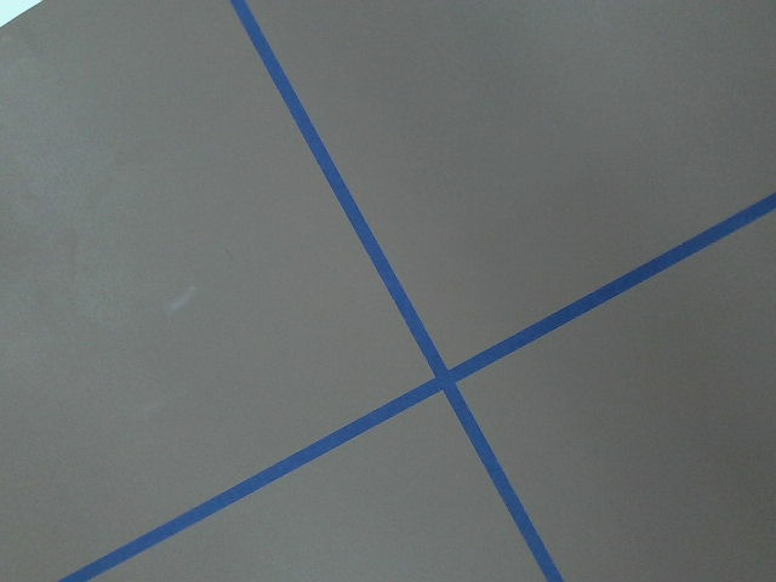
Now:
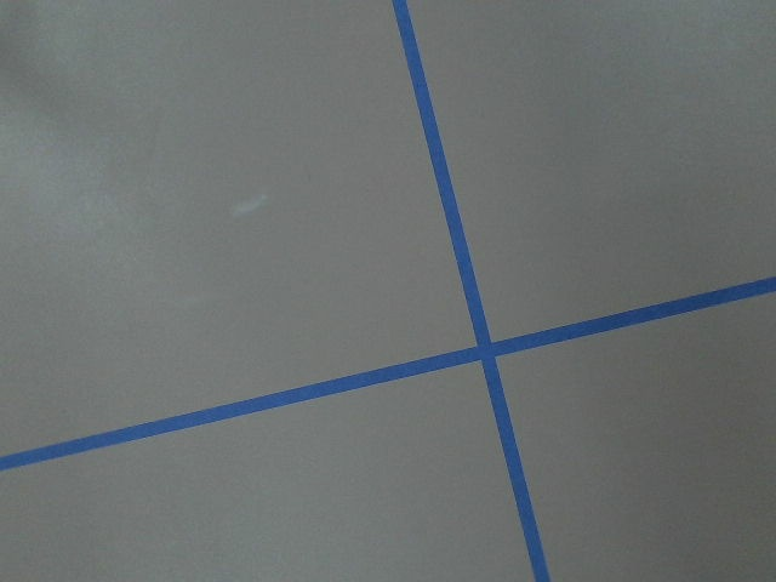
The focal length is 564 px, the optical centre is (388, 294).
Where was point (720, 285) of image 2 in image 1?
[652, 256]
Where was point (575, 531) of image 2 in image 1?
[577, 530]
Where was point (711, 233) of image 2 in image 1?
[629, 208]
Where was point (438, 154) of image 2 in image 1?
[348, 202]
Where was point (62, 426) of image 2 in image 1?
[61, 560]
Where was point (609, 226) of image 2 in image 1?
[530, 227]
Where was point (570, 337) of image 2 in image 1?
[522, 345]
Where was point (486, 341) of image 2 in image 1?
[443, 370]
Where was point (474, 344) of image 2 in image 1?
[432, 376]
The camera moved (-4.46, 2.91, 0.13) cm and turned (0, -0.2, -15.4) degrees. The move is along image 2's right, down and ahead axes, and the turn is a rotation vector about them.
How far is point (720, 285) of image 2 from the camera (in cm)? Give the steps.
Same point in image 1: (652, 256)
Lens distortion: small
With the camera's turn undone = (652, 256) rotated by (0, 0.2, 15.4) degrees = (655, 328)
Parallax in x = 655 − 720 = -65 px
Pixels from centre = 655 − 388 = 267 px
Depth = (focal length × move right − pixels from centre × move ahead) ÷ parallax = (564 × (-4.46) − 267 × 0.13) ÷ (-65) = (-2515.44 − 34.71) ÷ (-65) = -2550.15 ÷ (-65) = 39.2 cm
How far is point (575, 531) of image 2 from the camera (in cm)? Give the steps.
Same point in image 1: (577, 530)
Lens distortion: small
With the camera's turn undone = (577, 530) rotated by (0, 0.2, 15.4) degrees = (510, 572)
Parallax in x = 510 − 575 = -65 px
Pixels from centre = 510 − 388 = 122 px
Depth = (focal length × move right − pixels from centre × move ahead) ÷ parallax = (564 × (-4.46) − 122 × 0.13) ÷ (-65) = (-2515.44 − 15.86) ÷ (-65) = -2531.3 ÷ (-65) = 38.9 cm
